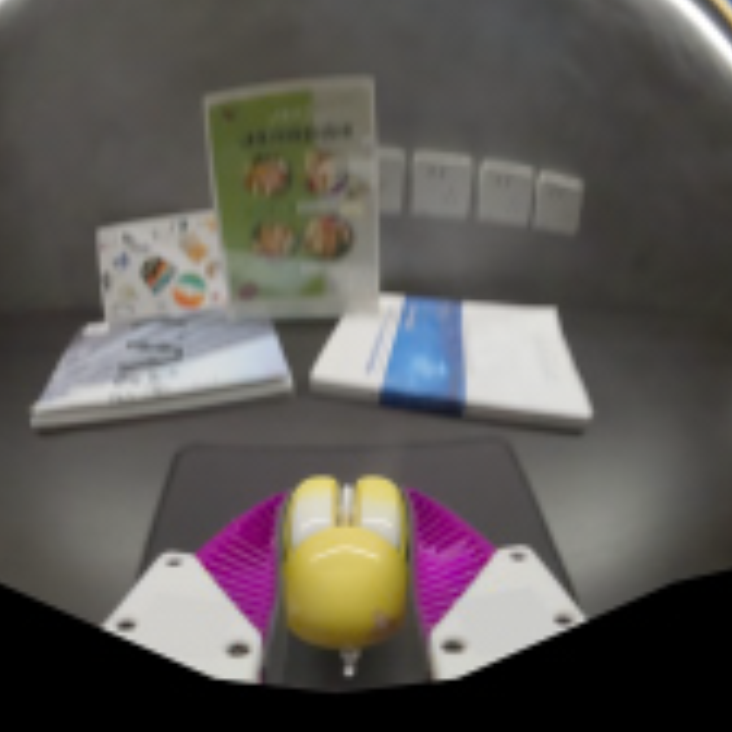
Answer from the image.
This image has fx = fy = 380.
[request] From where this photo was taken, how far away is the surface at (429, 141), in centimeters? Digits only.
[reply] 47.1
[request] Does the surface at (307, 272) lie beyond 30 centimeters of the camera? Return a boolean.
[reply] true
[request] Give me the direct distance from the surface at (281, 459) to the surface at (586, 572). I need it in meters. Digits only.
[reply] 0.268
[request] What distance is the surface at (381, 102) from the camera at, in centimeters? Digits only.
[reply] 43.7
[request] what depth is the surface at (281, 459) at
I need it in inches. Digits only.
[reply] 12.1
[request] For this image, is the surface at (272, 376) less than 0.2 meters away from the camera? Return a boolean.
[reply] false
